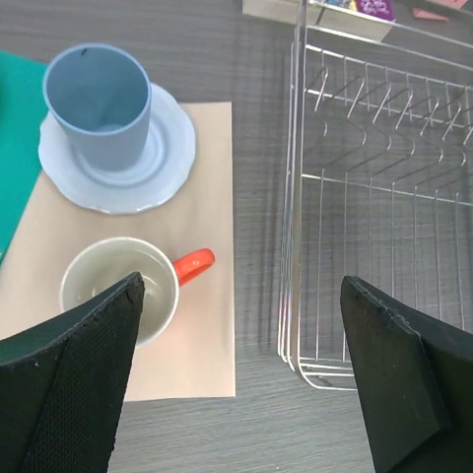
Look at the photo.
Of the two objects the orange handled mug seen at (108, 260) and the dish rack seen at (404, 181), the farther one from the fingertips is the dish rack.
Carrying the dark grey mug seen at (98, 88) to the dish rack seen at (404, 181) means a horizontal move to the right in the frame.
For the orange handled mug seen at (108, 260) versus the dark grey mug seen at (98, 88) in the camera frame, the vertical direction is down.
